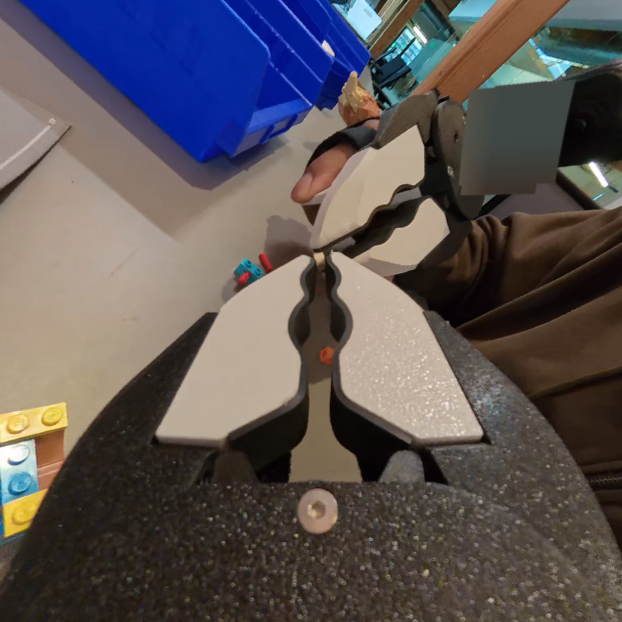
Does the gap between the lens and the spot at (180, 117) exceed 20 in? no
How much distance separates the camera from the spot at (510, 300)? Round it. 15 in
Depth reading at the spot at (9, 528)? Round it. 4 in
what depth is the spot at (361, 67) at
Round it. 32 in
